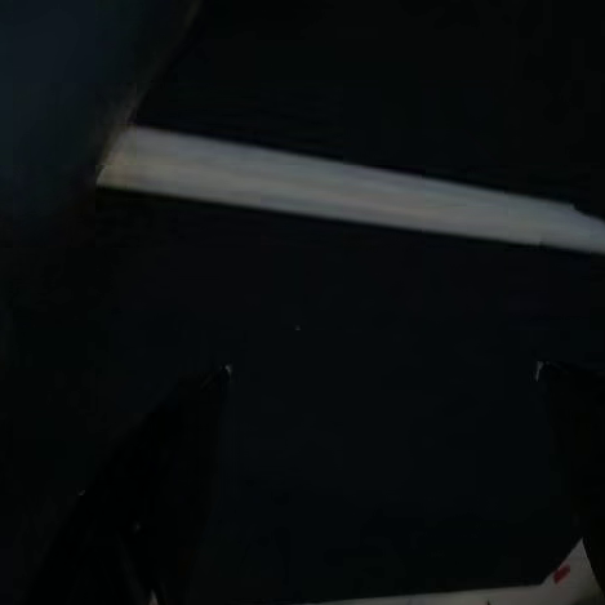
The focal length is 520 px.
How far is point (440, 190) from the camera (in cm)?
32.6
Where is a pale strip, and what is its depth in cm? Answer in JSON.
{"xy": [421, 205], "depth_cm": 32.8}
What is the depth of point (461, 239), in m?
0.35
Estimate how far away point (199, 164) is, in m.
0.28
